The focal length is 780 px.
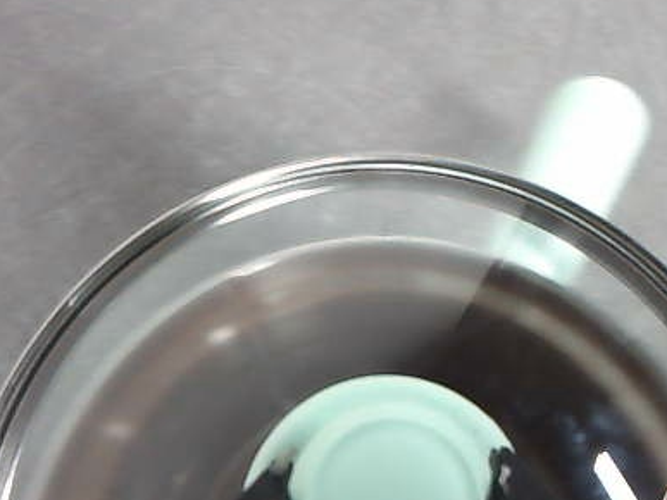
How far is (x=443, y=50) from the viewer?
1.308ft

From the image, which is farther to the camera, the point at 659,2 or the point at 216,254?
the point at 659,2

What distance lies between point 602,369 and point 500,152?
218mm

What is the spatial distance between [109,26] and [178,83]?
0.052m

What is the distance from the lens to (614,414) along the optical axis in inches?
6.41

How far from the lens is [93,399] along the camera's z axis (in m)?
0.164

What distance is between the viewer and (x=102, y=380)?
0.544ft

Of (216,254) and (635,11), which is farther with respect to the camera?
(635,11)

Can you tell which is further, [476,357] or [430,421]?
[476,357]

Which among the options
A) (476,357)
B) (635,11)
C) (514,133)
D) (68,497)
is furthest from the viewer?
(635,11)

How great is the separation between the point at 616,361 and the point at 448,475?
0.073m

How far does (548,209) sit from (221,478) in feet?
0.305

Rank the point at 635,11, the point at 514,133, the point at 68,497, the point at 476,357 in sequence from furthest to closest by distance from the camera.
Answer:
the point at 635,11 → the point at 514,133 → the point at 476,357 → the point at 68,497

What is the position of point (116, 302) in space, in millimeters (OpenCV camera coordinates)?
(-45, 11, 168)

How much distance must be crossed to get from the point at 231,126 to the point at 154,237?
224 millimetres

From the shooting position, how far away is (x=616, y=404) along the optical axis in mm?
163

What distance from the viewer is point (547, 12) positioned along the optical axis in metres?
0.405

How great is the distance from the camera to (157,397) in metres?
0.169

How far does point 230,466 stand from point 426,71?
0.273 meters

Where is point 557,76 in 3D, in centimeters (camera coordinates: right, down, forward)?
(11.1, -8.6, 38.8)

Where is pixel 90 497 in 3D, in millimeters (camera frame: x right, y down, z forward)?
(-48, 50, 159)

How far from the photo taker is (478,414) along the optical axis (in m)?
0.122

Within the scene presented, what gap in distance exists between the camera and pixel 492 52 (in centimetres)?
39.6
